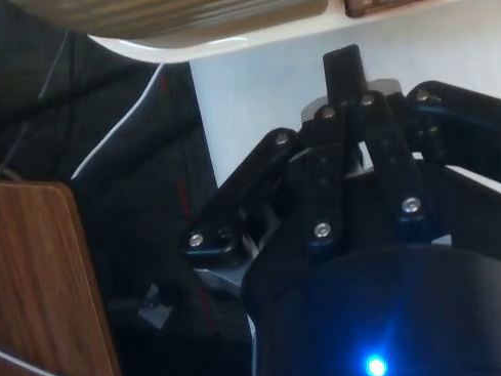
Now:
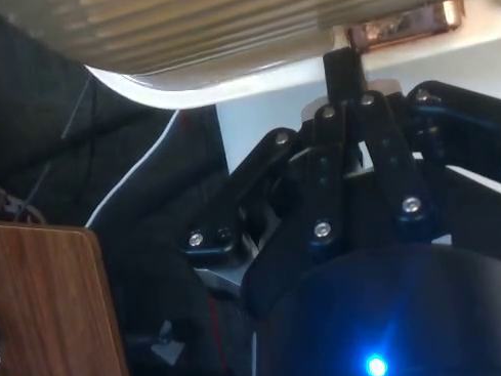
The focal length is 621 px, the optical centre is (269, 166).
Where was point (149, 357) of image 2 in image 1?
[135, 321]
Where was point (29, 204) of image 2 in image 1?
[6, 167]
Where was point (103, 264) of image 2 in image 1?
[80, 221]
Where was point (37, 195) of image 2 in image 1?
[14, 157]
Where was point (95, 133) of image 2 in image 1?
[72, 93]
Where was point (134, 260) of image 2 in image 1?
[118, 225]
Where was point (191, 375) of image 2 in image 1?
[177, 337]
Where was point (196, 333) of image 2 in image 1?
[181, 296]
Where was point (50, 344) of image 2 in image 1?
[28, 303]
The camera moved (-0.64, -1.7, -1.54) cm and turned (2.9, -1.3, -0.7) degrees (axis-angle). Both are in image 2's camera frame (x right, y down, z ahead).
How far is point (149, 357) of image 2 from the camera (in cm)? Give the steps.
Match in image 1: (135, 321)
Lens distortion: small
Corrected for the turn = (135, 321) rotated by (-2.9, 1.3, 0.7) degrees = (146, 352)
Disparity in y = 352 - 357 = -5 px, too small to triangulate
Depth by eye ~ 173.3 cm
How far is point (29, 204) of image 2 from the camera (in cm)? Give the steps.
Match in image 1: (6, 167)
Lens distortion: small
Corrected for the turn = (6, 167) rotated by (-2.9, 1.3, 0.7) degrees = (22, 195)
Disparity in y = 195 - 204 = -9 px, too small to triangulate
Depth by eye ~ 169.0 cm
